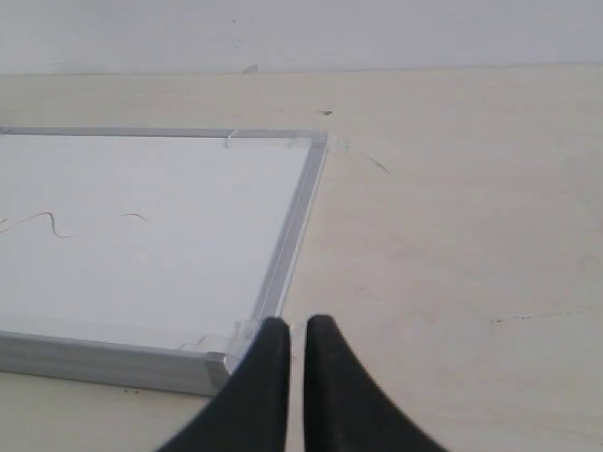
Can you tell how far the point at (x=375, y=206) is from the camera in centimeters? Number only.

41.6

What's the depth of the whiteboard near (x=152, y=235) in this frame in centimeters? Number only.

39.3

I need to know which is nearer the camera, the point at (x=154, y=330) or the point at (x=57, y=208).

point at (x=154, y=330)

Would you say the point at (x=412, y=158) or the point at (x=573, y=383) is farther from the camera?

point at (x=412, y=158)

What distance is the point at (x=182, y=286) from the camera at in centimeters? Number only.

34.9

